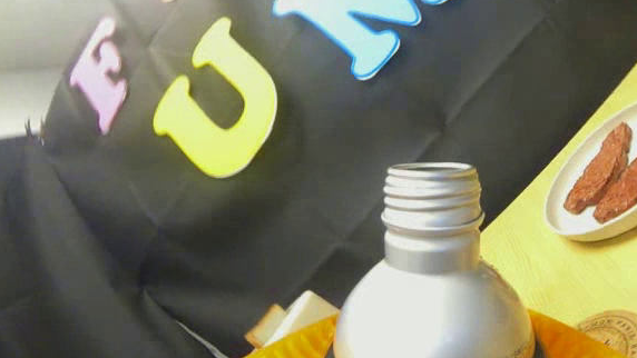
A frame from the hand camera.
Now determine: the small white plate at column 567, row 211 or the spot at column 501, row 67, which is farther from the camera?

the spot at column 501, row 67

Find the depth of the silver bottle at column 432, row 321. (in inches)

3.5 in

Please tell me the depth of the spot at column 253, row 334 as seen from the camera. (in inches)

17.8 in

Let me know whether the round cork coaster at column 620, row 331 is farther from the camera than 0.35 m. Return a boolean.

false

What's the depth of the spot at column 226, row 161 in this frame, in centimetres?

74.6 cm

